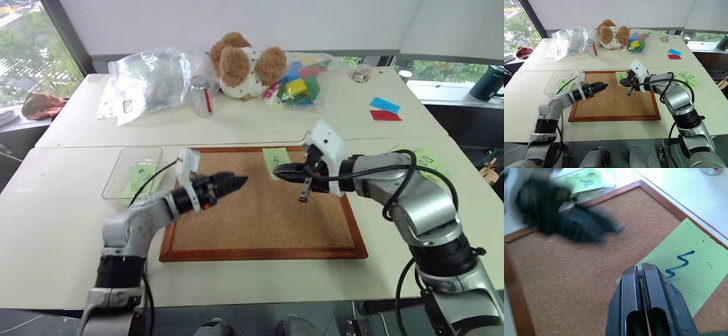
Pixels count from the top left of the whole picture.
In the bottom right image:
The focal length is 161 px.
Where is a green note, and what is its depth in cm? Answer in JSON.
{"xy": [692, 269], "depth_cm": 11.3}
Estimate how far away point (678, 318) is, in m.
0.061
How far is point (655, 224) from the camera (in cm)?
27.7
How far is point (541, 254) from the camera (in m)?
0.242
